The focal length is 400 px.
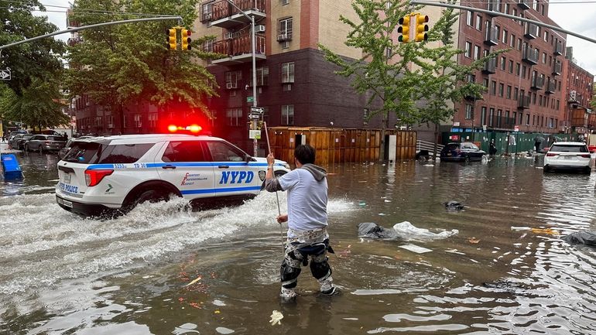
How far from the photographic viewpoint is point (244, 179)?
9141 millimetres

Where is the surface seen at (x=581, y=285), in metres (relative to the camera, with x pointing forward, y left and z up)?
(4.90, -3.45, -1.43)

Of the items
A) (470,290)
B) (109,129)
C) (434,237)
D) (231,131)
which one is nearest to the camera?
(470,290)

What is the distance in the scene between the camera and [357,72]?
32969 millimetres

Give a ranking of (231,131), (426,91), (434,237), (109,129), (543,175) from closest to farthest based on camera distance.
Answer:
(434,237), (543,175), (426,91), (231,131), (109,129)

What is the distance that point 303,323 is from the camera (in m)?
3.82

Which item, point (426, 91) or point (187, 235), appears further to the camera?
point (426, 91)

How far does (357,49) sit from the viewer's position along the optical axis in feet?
108

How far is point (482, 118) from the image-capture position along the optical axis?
46000 millimetres

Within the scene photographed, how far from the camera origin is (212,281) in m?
4.93

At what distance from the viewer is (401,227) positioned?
772 centimetres

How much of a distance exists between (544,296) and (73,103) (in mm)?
77309

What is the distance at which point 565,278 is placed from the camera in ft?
16.9

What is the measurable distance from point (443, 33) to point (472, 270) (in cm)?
3059

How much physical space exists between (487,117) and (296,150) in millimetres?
47910

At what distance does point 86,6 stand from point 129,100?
8.46 metres

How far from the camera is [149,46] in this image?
23734mm

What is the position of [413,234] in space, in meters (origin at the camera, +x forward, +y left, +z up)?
(7.37, -2.12, -1.23)

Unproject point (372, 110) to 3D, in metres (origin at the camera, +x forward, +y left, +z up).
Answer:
(35.00, -6.50, 4.98)

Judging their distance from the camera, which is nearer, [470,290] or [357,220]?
[470,290]

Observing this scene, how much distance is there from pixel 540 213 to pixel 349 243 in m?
5.70

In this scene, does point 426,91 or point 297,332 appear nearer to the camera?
point 297,332

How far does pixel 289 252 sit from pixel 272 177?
86cm
